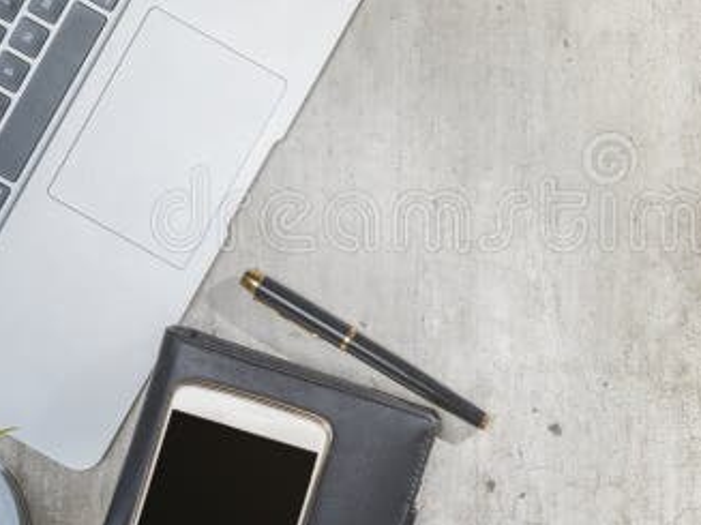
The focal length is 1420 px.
Prompt: Between the spot at [226, 489] and the laptop key at [43, 93], what's the distance? Measure in inches.
Response: Roughly 8 inches.

Prompt: What distance is the black pen from the camera at? Measure in inches.
Response: Roughly 28 inches.

Prompt: How far away from the viewer does the laptop key at [43, 93] sit? Measure in inches.
Response: Roughly 26 inches.

Prompt: What is the depth value of the spot at [333, 35]? Measure in inches.
Response: Roughly 27 inches.

Prompt: Using depth, how far is the spot at [305, 256] from the black pen at [359, 346]? Measure in inches.
Response: Roughly 2 inches.

Prompt: How distant is the spot at [279, 168] from the spot at [333, 35]? Measure in inches.
Response: Roughly 3 inches.

Prompt: Tell me the distance between the camera and the spot at [305, 256]. Measure in inches.
Response: Roughly 28 inches.

Prompt: Depth estimate for the spot at [226, 489], please. Measure in inches.
Response: Roughly 26 inches.

